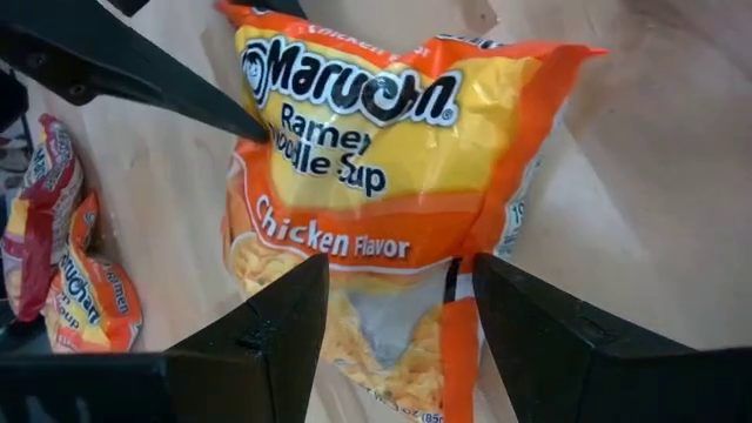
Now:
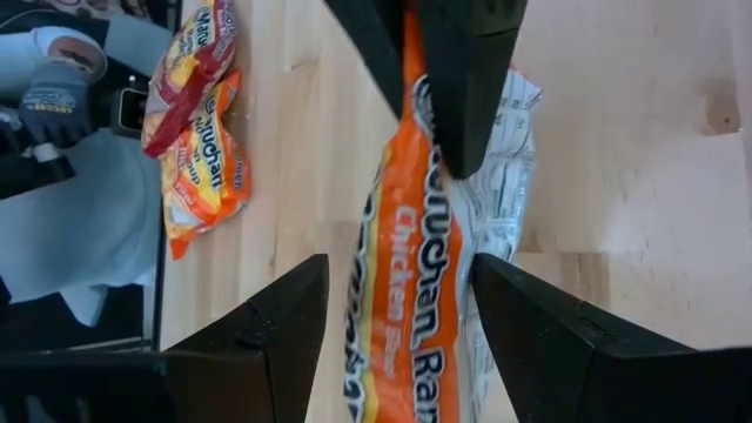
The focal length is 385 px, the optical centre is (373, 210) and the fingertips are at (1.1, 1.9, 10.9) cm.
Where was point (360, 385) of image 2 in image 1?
out of view
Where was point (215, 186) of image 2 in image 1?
[93, 321]
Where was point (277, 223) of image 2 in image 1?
[173, 333]
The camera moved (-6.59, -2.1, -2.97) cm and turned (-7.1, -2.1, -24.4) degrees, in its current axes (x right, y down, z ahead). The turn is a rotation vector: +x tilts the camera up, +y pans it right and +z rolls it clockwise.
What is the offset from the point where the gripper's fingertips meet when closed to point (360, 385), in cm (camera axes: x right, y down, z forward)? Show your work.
Match in image 1: out of view, so can't triangulate
Estimated depth ≈ 9.7 cm
Right of the camera = (x - centre x) × depth / focal length = (360 - 373) × 9.7 / 385 = -0.3 cm
Down from the camera = (y - centre y) × depth / focal length = (385 - 210) × 9.7 / 385 = 4.4 cm
From the fingertips = (right, down, depth) - fingertips = (-0.3, 4.4, 9.7) - (1.1, 1.9, 10.9) = (-1.4, 2.5, -1.2) cm
Is that point where the fingertips would close? no
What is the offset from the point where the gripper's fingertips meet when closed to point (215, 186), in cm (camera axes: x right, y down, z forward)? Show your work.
Match in image 1: (93, 321)
Lens distortion: small
Without the rotation = (93, 321) rotated by (7.1, 2.1, 24.4) degrees = (106, 153)
Parallax in x = 106 - 215 = -109 px
Pixels from centre = 106 - 373 = -267 px
Depth = (focal length × move right - pixels from centre × move ahead) / parallax = (385 × (-6.59) - (-267) × (-2.97)) / (-109) = (-2537.15 - 792.99) / (-109) = -3330.14 / (-109) = 30.6 cm
Right of the camera = (x - centre x) × depth / focal length = (215 - 373) × 30.6 / 385 = -12.6 cm
Down from the camera = (y - centre y) × depth / focal length = (186 - 210) × 30.6 / 385 = -1.9 cm
From the fingertips = (right, down, depth) - fingertips = (-12.6, -1.9, 30.6) - (1.1, 1.9, 10.9) = (-13.7, -3.8, 19.7) cm
Is that point where the fingertips would close? no
